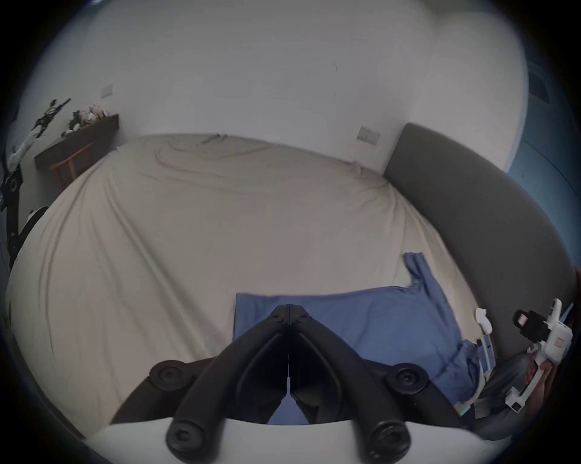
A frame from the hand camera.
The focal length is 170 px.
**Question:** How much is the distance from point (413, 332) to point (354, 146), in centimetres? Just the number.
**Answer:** 121.3

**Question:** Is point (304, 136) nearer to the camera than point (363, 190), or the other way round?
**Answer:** point (363, 190)

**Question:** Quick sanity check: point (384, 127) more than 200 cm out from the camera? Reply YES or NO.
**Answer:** NO

